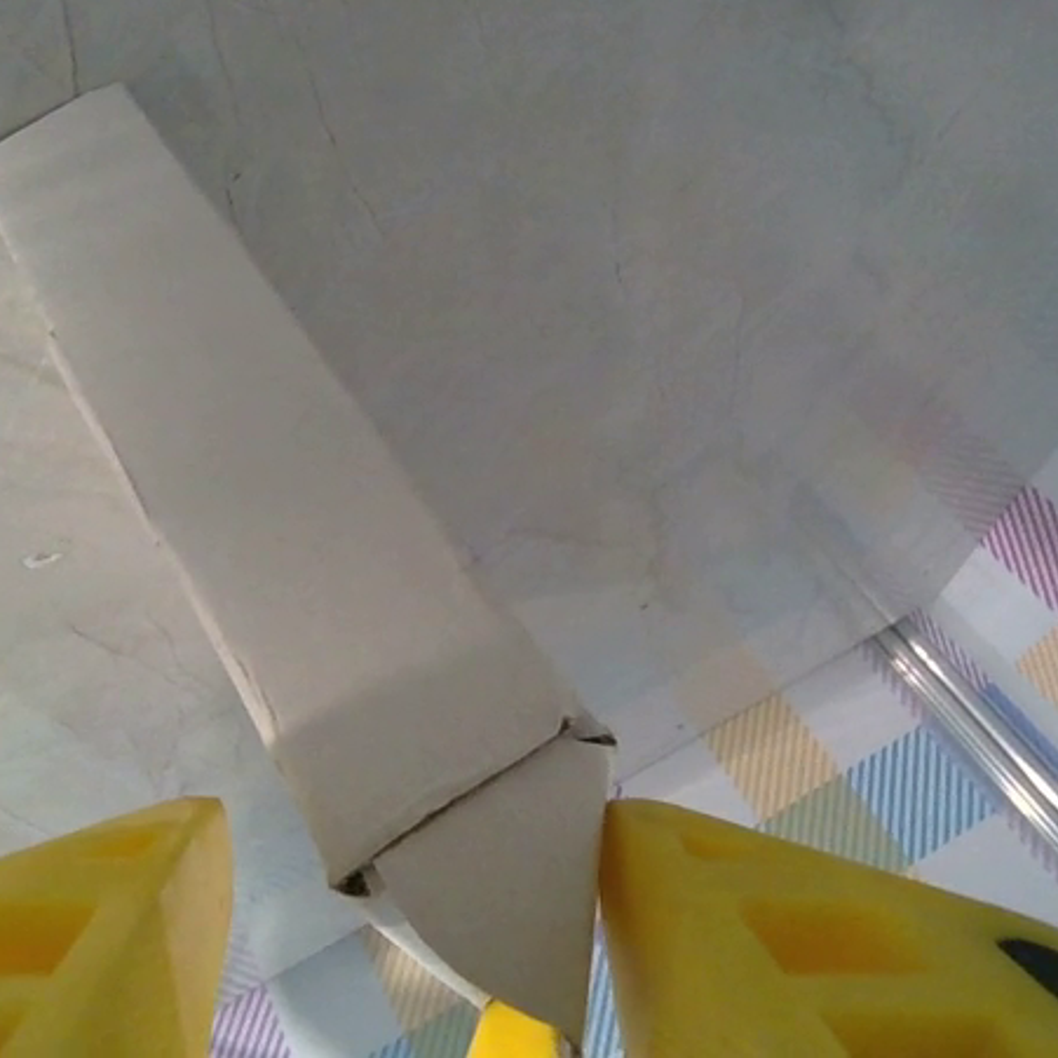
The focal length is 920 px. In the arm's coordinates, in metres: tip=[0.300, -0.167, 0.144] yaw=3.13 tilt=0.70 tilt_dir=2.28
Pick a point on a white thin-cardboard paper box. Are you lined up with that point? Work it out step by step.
White thin-cardboard paper box: pixel (437, 754)
Going straight down, the gripper lands at: (45, 180)
Offset right in the picture ≈ 0.005 m
Offset up in the picture ≈ 0.013 m, ignoring height (the point only appears below the landing spot because of the viewpoint)
Picture right, in the arm's axes = (cos(yaw), sin(yaw)) = (cos(3.13), sin(3.13)) = (-1.000, 0.012)
Picture up, in the arm's axes = (-sin(yaw), cos(yaw)) = (-0.012, -1.000)
Move = offset right × picture right + offset up × picture up = 0.005 × (-1.000, 0.012) + 0.013 × (-0.012, -1.000) = (-0.005, -0.013) m
Goal = tip + move = (0.300, -0.167) + (-0.005, -0.013) = (0.295, -0.180) m
Distance to move = √((-0.005)² + (-0.013)²) = 0.014 m
Lined up (within 0.02 m)? 0.014 < 0.02, so yes
